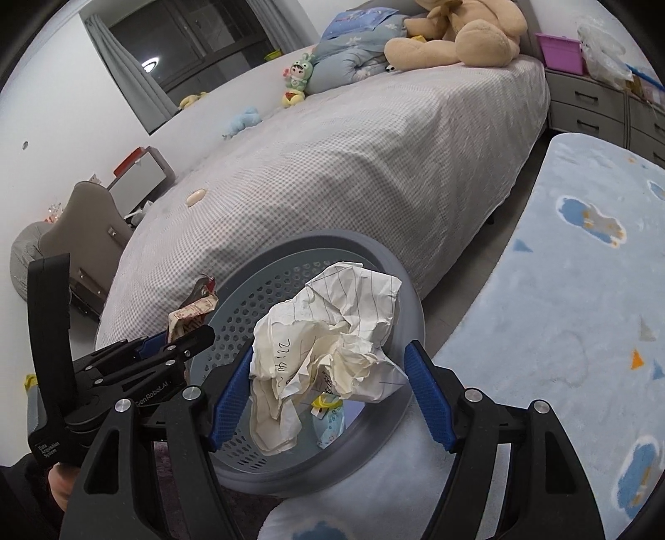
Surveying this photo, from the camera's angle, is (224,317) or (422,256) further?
(422,256)

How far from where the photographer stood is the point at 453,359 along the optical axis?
0.147 m

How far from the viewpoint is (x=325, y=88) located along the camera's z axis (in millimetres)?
1186

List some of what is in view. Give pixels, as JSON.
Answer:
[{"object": "light blue patterned cloth", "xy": [582, 299]}]

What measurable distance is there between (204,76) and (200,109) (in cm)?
88.4

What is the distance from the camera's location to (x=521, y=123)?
53.9 centimetres

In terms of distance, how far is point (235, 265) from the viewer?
0.316m

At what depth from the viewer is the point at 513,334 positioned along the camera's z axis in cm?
13.6

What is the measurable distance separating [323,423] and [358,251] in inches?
11.64

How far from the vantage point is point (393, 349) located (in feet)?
0.474

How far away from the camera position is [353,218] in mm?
370

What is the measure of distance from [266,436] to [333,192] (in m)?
0.311

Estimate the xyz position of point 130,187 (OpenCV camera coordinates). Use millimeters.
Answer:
(-1004, -452, 904)

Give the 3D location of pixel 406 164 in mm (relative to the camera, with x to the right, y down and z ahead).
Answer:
(120, -187, 378)

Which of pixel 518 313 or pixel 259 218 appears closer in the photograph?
pixel 518 313

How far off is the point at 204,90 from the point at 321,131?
7.296ft

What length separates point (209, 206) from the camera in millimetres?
367

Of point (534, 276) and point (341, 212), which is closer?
point (534, 276)
